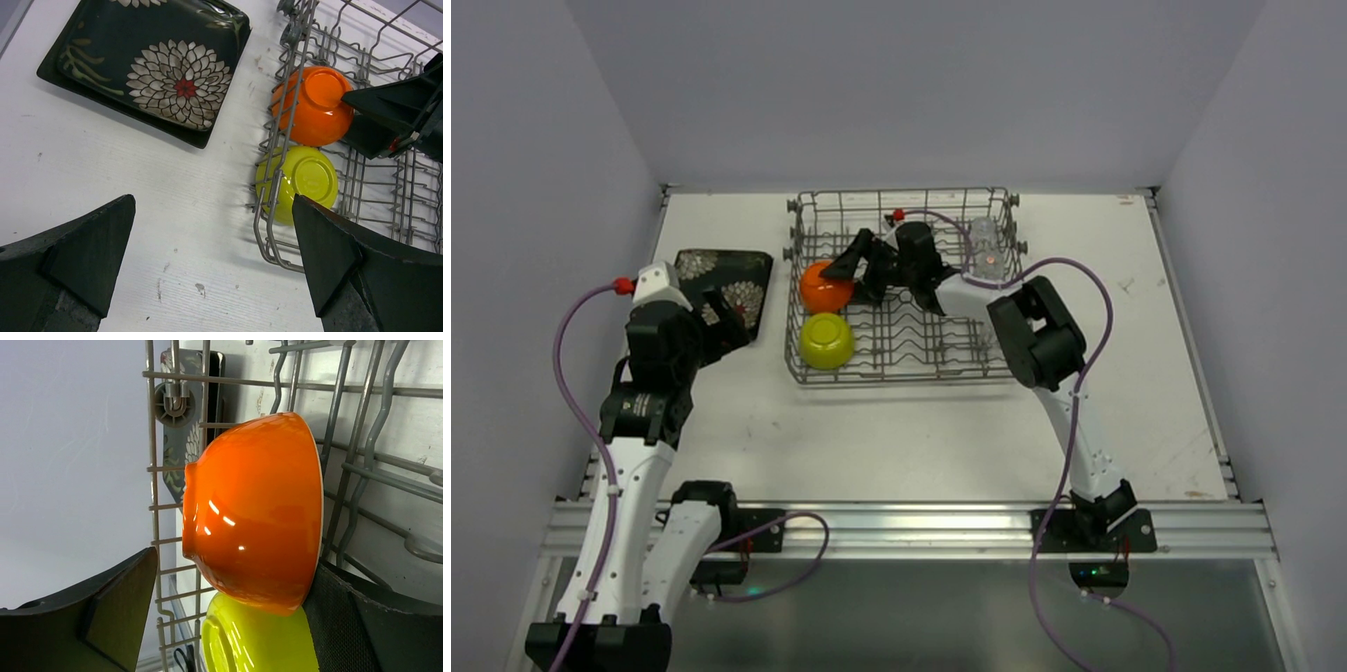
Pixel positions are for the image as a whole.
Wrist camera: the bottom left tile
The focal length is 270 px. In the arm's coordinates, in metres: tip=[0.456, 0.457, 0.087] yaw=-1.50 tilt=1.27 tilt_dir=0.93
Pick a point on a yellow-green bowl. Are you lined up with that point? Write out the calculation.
Yellow-green bowl: pixel (256, 638)
Spot straight below the gripper: (318, 530)
Error right in the picture ≈ -0.002 m
Error up in the picture ≈ -0.067 m
Picture right, in the arm's axes = (cos(yaw), sin(yaw)) = (cos(-1.50), sin(-1.50)) = (0.071, -0.997)
Picture up, in the arm's axes = (-sin(yaw), cos(yaw)) = (0.997, 0.071)
Move = error right × picture right + error up × picture up = -0.002 × (0.071, -0.997) + (-0.067) × (0.997, 0.071) = (-0.067, -0.003) m
Target = tip + move = (0.456, 0.457) + (-0.067, -0.003) = (0.389, 0.454) m
Distance to move = √((-0.067)² + (-0.003)²) = 0.067 m
Lined up (within 0.02 m)? 0.067 ≥ 0.02, so no
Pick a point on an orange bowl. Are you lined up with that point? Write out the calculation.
Orange bowl: pixel (256, 506)
Spot straight below the gripper: (318, 530)
Error right in the picture ≈ 0.043 m (measured in the arm's xy plane; from this camera angle, the point appears left of the landing spot)
Error up in the picture ≈ 0.028 m
Picture right, in the arm's axes = (cos(yaw), sin(yaw)) = (cos(-1.50), sin(-1.50)) = (0.071, -0.997)
Picture up, in the arm's axes = (-sin(yaw), cos(yaw)) = (0.997, 0.071)
Move = error right × picture right + error up × picture up = 0.043 × (0.071, -0.997) + 0.028 × (0.997, 0.071) = (0.031, -0.041) m
Target = tip + move = (0.456, 0.457) + (0.031, -0.041) = (0.487, 0.416) m
Distance to move = √(0.031² + (-0.041)²) = 0.051 m
Lined up (within 0.02 m)? 0.051 ≥ 0.02, so no
